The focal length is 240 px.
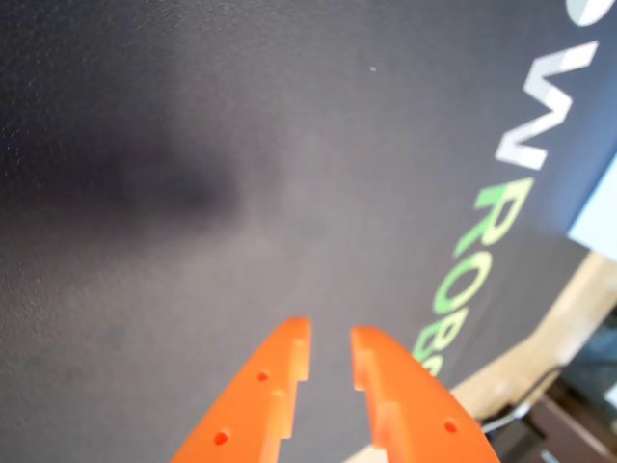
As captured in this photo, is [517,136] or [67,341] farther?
[517,136]

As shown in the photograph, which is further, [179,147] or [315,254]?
[315,254]

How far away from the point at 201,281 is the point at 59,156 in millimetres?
84

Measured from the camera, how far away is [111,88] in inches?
3.55

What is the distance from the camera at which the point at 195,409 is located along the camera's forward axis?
182mm

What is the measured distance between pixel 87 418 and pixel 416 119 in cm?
28.6

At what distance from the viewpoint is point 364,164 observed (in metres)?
0.157

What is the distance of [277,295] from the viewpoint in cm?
17.0

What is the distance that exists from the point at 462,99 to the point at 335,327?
209 mm

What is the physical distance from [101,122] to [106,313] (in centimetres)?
9.4

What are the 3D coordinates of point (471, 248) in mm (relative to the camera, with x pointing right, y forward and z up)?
(194, 270, -19)

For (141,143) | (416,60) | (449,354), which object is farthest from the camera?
(449,354)

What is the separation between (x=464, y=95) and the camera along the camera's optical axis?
0.566 feet

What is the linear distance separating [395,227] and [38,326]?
0.748 ft

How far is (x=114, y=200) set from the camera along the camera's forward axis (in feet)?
0.345

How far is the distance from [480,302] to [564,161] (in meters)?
0.207

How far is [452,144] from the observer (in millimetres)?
187

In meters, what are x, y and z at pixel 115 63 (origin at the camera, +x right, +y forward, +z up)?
(-0.070, 0.088, 0.063)

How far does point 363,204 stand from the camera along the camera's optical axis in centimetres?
17.2

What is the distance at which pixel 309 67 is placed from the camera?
0.389 feet

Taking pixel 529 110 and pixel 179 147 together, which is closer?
pixel 179 147

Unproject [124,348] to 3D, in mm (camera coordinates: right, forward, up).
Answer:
(-102, 136, -68)

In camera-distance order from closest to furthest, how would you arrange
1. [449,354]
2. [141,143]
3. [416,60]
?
[141,143] → [416,60] → [449,354]
